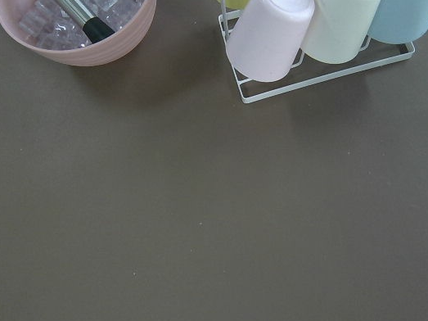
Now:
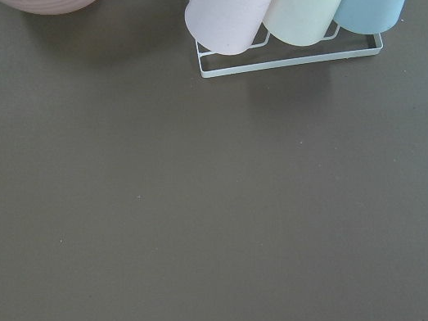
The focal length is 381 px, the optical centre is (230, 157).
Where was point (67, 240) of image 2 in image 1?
[140, 273]
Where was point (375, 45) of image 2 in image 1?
[407, 50]
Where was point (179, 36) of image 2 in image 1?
[216, 67]
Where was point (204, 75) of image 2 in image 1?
[245, 101]
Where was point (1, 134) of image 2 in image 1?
[66, 181]
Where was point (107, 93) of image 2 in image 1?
[157, 130]
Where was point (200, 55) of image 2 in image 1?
[239, 83]
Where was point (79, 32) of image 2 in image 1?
[124, 76]
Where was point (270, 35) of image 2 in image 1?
[305, 55]
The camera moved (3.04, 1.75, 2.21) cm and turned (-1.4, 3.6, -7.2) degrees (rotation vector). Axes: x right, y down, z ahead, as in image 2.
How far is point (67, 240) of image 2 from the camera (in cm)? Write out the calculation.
In image 1: (140, 273)
Lens distortion: small
Corrected for the turn = (140, 273) rotated by (1.4, -3.6, 7.2) degrees = (102, 251)
Parallax in x = 102 - 67 = 35 px
Pixels from centre = 102 - 230 = -128 px
Depth = (focal length * move right - pixels from centre * move ahead) / parallax = (381 * 3.04 - (-128) * 2.21) / 35 = (1158.24 - (-282.88)) / 35 = 1441.12 / 35 = 41.2 cm
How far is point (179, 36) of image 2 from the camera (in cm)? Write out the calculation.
In image 1: (216, 67)
Lens distortion: small
Corrected for the turn = (216, 67) rotated by (1.4, -3.6, 7.2) degrees = (204, 54)
Parallax in x = 204 - 179 = 25 px
Pixels from centre = 204 - 230 = -26 px
Depth = (focal length * move right - pixels from centre * move ahead) / parallax = (381 * 3.04 - (-26) * 2.21) / 25 = (1158.24 - (-57.46)) / 25 = 1215.7 / 25 = 48.6 cm
